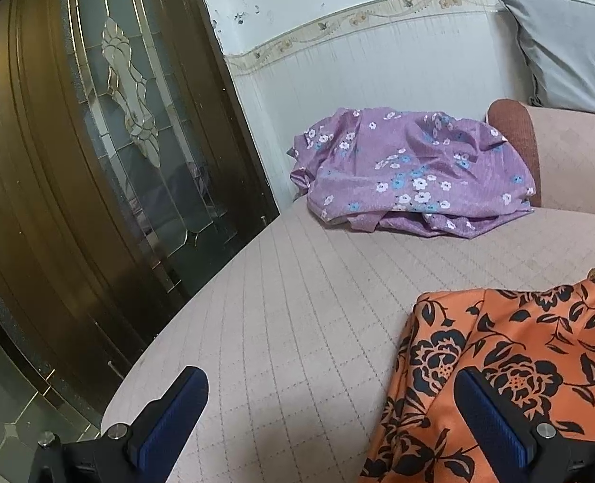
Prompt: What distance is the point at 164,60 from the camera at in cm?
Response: 77.5 cm

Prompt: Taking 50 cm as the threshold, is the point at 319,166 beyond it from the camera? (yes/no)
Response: Yes

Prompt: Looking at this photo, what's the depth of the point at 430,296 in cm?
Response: 26.6 cm

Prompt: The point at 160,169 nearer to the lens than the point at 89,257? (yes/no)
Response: No

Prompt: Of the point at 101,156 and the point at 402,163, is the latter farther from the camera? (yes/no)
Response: No

